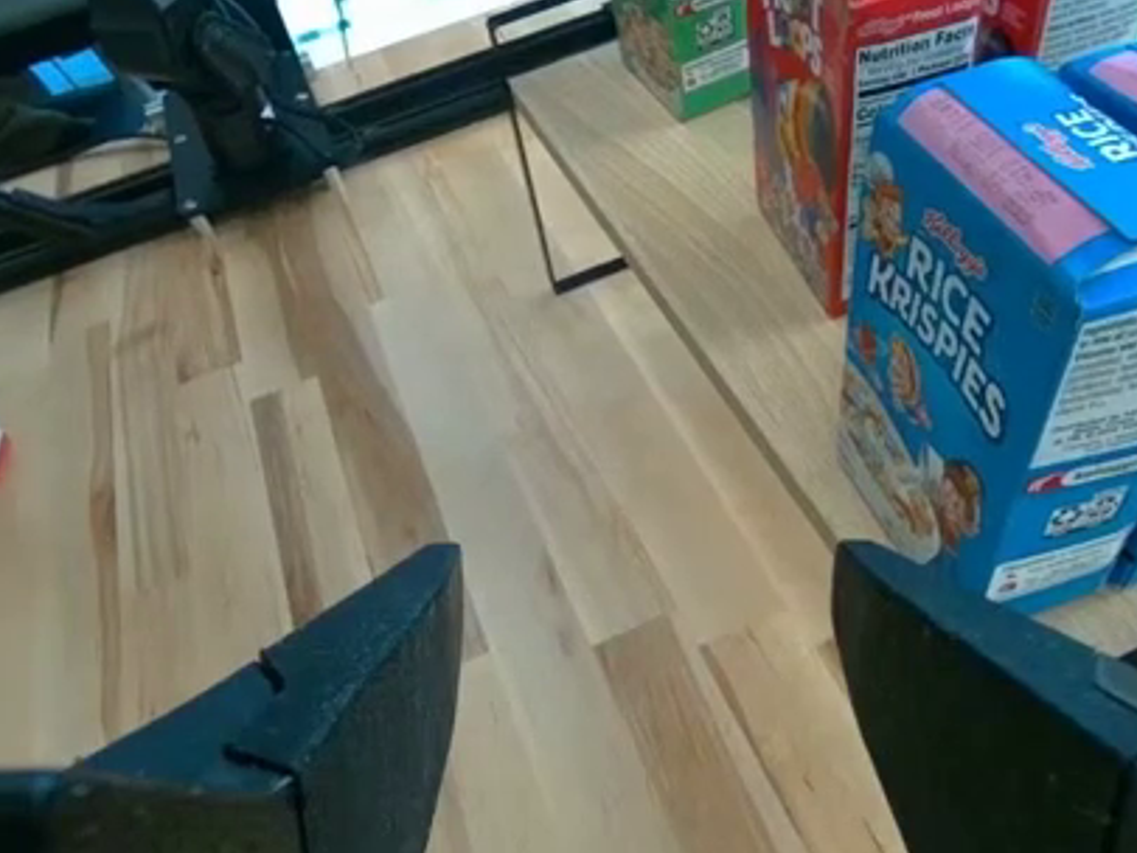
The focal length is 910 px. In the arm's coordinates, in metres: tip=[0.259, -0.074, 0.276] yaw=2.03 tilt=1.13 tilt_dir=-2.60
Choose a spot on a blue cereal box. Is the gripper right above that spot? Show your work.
Blue cereal box: pixel (1065, 270)
Going straight down, the gripper lands: below the picture
Gap right in the picture ≈ 0.071 m
Gap up in the picture ≈ 0.064 m
Picture right, in the arm's axes = (cos(yaw), sin(yaw)) = (cos(2.03), sin(2.03)) = (-0.443, 0.896)
Picture up, in the arm's axes = (-sin(yaw), cos(yaw)) = (-0.896, -0.443)
Move = gap right * picture right + gap up * picture up = 0.071 * (-0.443, 0.896) + 0.064 * (-0.896, -0.443) = (-0.089, 0.035) m
New position = tip + move = (0.259, -0.074) + (-0.089, 0.035) = (0.170, -0.039) m
Length of the move = sqrt((-0.089)^2 + 0.035^2) = 0.096 m
Lined up (within 0.02 m)? 0.096 >= 0.02, so no
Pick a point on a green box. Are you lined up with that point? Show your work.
Green box: pixel (652, 4)
Going straight down, the gripper lands: below the picture
Gap right in the picture ≈ 0.009 m
Gap up in the picture ≈ 0.344 m
Picture right, in the arm's axes = (cos(yaw), sin(yaw)) = (cos(2.03), sin(2.03)) = (-0.443, 0.896)
Picture up, in the arm's axes = (-sin(yaw), cos(yaw)) = (-0.896, -0.443)
Move = gap right * picture right + gap up * picture up = 0.009 * (-0.443, 0.896) + 0.344 * (-0.896, -0.443) = (-0.312, -0.144) m
New position = tip + move = (0.259, -0.074) + (-0.312, -0.144) = (-0.053, -0.218) m
Length of the move = sqrt((-0.312)^2 + (-0.144)^2) = 0.344 m
Lined up (within 0.02 m)? 0.344 >= 0.02, so no
